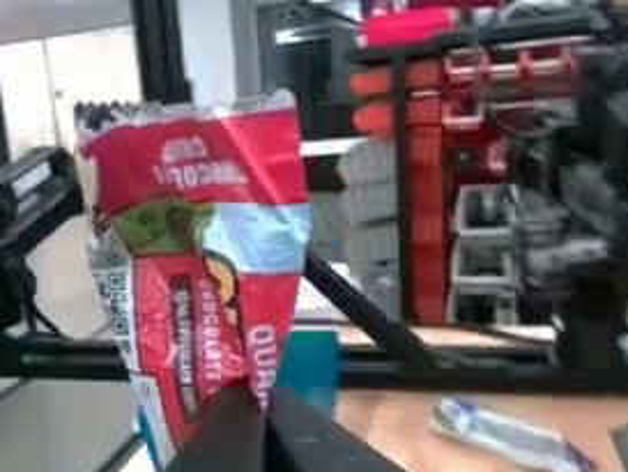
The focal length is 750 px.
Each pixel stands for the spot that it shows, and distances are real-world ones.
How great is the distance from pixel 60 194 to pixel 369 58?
6.322 ft

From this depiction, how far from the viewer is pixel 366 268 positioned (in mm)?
2809

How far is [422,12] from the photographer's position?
2.587 m

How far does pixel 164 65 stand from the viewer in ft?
2.181

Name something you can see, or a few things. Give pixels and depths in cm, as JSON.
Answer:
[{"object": "granola bar", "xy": [196, 265], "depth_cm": 10.1}]

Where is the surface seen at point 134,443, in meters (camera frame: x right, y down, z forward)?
(-0.151, 0.175, 0.606)

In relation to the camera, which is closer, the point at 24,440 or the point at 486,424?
the point at 486,424

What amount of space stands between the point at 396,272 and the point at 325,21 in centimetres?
310.6

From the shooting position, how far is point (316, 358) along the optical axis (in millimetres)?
647

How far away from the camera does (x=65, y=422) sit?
8.408 ft

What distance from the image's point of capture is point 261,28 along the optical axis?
5369mm

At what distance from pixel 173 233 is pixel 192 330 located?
0.044 feet

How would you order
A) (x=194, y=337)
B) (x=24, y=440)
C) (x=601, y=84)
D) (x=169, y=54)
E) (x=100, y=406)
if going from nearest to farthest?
(x=194, y=337), (x=601, y=84), (x=169, y=54), (x=24, y=440), (x=100, y=406)

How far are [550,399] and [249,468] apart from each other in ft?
2.036

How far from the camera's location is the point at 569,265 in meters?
0.538

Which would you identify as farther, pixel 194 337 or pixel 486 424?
pixel 486 424

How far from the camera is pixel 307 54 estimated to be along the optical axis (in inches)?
210.99

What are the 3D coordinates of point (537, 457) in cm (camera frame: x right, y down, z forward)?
(14.9, 15.2, 53.2)
